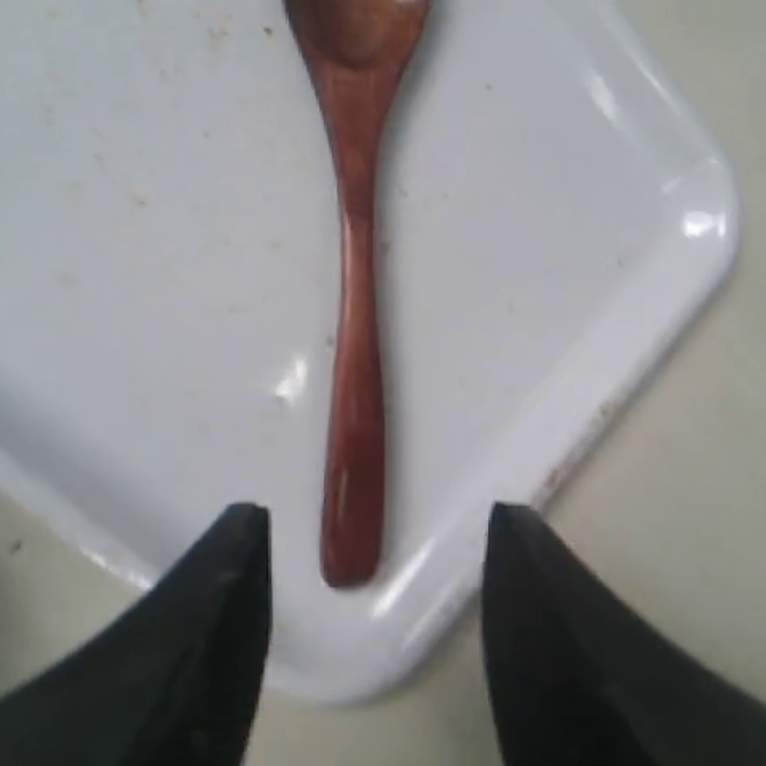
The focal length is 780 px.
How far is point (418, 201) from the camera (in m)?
0.20
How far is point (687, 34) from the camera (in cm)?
23.2
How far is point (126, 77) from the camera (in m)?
0.17
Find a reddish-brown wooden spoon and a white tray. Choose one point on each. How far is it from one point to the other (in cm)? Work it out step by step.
Reddish-brown wooden spoon: pixel (355, 335), depth ~ 19.0 cm
White tray: pixel (72, 305), depth ~ 17.3 cm
Gap in the image plane ~ 6.2 cm
Depth gap = 19.0 - 17.3 = 1.7 cm
Straight-line distance = sqrt(gap in the image plane**2 + depth gap**2) = sqrt(6.2**2 + 1.7**2) = 6.4 cm
